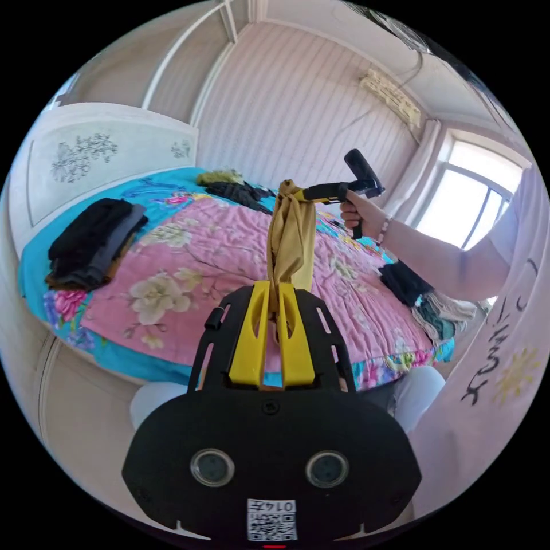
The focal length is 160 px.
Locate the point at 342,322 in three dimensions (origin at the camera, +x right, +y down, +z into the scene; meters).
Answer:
(0.209, 0.138, 0.486)

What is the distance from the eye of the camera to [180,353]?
10.38 inches

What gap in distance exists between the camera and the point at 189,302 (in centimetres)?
32.9

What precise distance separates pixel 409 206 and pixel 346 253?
2058 mm

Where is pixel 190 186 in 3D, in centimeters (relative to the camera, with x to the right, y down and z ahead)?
(-69.1, -72.9, 103.0)

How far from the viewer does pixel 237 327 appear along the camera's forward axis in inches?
3.18

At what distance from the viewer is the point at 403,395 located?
0.378 metres

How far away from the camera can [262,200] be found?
132.6cm

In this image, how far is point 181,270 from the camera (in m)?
0.379

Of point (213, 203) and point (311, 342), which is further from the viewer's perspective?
point (213, 203)

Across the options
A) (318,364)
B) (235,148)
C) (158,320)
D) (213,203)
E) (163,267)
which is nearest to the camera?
(318,364)

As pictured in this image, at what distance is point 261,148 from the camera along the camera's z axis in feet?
5.567

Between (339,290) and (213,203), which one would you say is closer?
(339,290)

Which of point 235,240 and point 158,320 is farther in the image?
point 235,240

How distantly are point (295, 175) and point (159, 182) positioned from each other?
1.735 metres

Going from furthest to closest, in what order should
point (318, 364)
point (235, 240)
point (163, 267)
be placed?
point (235, 240), point (163, 267), point (318, 364)

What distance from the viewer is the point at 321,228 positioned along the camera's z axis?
1.306 metres

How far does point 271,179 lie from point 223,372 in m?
2.405

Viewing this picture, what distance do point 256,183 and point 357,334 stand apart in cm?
222.5

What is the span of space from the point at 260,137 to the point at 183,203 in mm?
1681

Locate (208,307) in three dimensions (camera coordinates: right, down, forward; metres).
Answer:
(-0.161, 0.065, 0.345)

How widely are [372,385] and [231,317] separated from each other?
57.4 centimetres

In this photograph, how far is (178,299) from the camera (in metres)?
0.321
